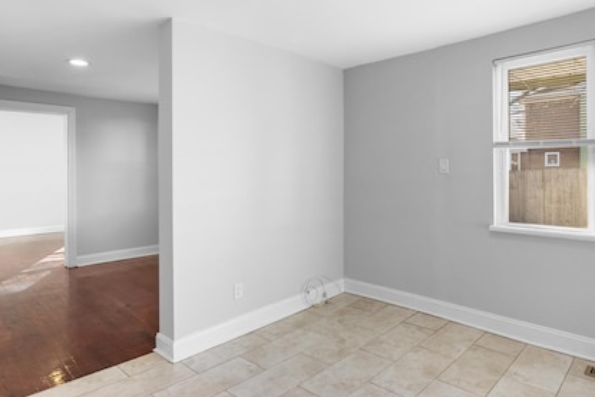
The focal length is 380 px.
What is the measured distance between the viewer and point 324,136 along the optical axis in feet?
13.3

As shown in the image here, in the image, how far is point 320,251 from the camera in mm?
4118

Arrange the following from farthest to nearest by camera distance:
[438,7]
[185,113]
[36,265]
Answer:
[36,265] > [185,113] > [438,7]

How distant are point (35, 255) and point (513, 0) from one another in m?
7.51

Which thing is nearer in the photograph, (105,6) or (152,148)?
(105,6)

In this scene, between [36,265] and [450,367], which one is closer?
[450,367]

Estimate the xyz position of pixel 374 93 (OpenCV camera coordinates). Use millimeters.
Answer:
(828, -1104, 3879)

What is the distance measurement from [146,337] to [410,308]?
91.9 inches

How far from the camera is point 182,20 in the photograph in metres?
2.88

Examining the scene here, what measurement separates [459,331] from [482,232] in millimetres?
845

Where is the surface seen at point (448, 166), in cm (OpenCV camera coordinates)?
(138, -29, 334)

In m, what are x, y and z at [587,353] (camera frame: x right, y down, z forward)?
(2.07, 1.10, 2.64)

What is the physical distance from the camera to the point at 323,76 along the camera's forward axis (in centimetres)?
398

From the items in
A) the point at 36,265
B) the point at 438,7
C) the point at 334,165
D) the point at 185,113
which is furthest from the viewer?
the point at 36,265

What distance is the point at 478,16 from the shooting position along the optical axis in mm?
2606

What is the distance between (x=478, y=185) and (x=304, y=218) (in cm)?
169

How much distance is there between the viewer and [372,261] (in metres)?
4.07

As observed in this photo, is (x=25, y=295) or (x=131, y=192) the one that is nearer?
(x=25, y=295)

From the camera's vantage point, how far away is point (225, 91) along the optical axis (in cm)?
317

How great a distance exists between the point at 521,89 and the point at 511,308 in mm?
1790

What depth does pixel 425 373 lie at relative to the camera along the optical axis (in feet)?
8.64

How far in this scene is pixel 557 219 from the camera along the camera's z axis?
281 cm

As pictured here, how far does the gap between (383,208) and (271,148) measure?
1305 mm
